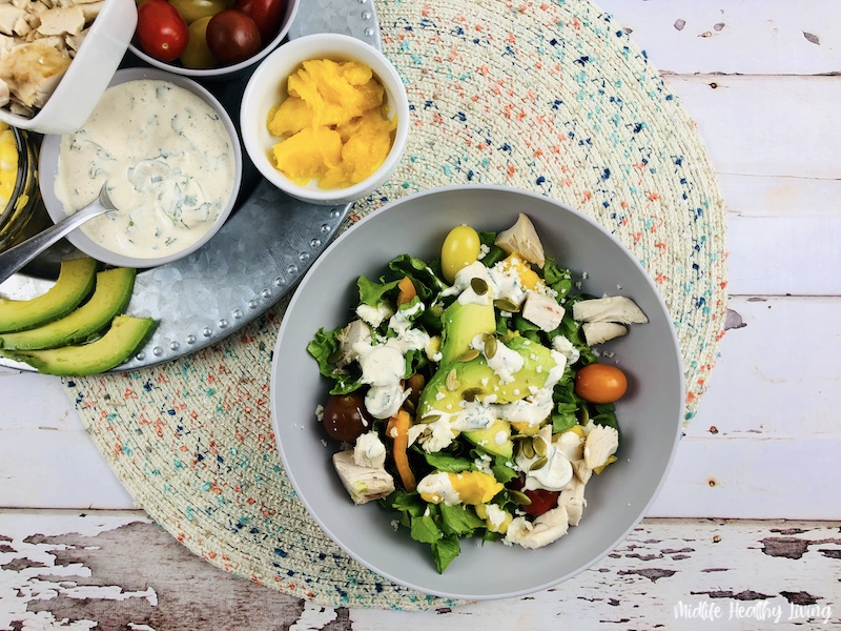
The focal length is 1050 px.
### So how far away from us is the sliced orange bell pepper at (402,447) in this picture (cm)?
52.7cm

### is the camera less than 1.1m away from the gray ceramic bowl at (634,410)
yep

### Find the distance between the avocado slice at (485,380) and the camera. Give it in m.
0.513m

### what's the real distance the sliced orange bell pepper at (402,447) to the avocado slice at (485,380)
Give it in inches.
2.2in

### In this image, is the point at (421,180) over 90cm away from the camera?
nope

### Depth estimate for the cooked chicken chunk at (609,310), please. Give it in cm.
53.5cm

